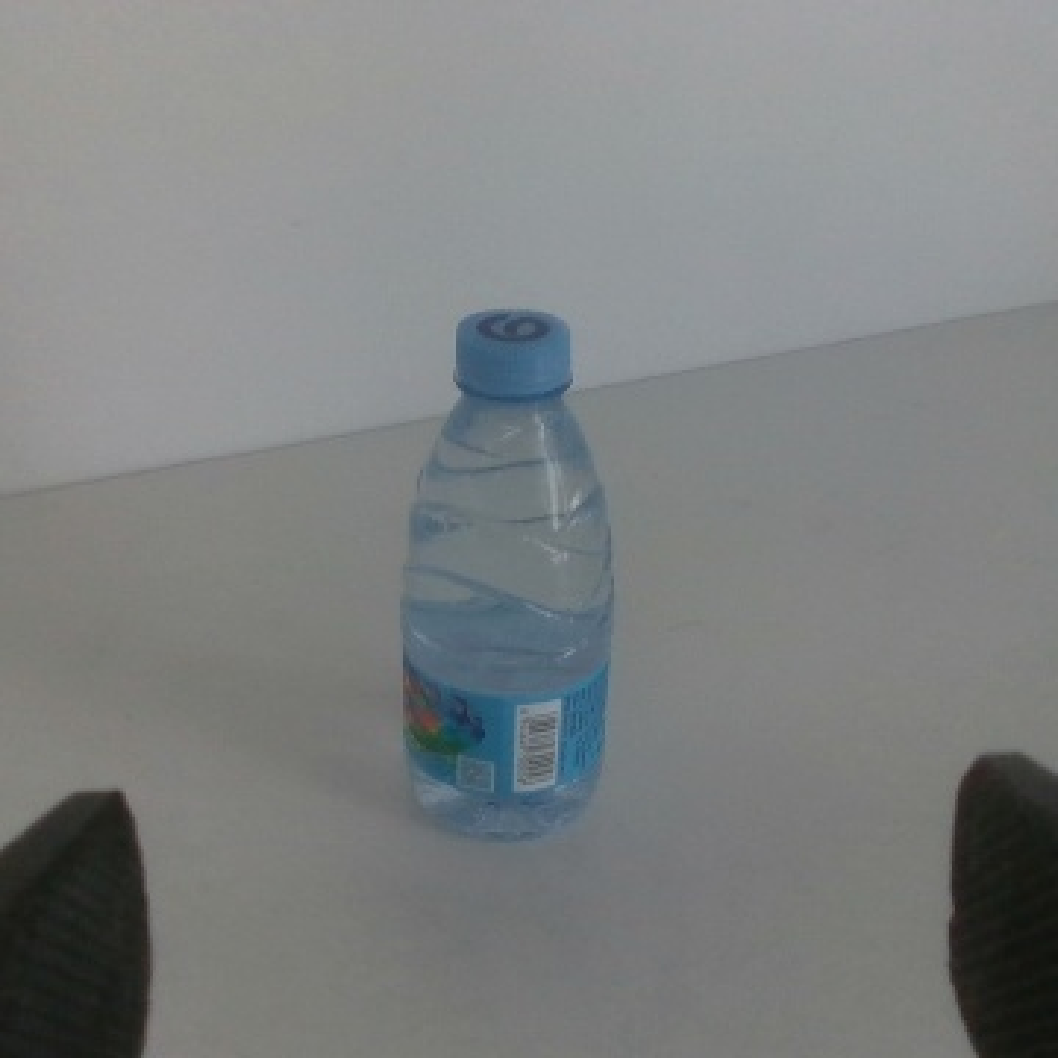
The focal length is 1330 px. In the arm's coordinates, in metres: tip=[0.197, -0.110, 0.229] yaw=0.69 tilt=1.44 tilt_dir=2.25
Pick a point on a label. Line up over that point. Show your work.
Label: pixel (495, 745)
Going straight down, the gripper lands: below the picture
Error right in the picture ≈ 0.002 m
Error up in the picture ≈ 0.230 m
Picture right, in the arm's axes = (cos(yaw), sin(yaw)) = (cos(0.69), sin(0.69)) = (0.771, 0.637)
Picture up, in the arm's axes = (-sin(yaw), cos(yaw)) = (-0.637, 0.771)
Move = error right × picture right + error up × picture up = 0.002 × (0.771, 0.637) + 0.230 × (-0.637, 0.771) = (-0.145, 0.179) m
New position = tip + move = (0.197, -0.110) + (-0.145, 0.179) = (0.052, 0.069) m
Distance to move = √((-0.145)² + 0.179²) = 0.230 m
Lined up before the move (within 0.02 m)? 0.230 ≥ 0.02, so no
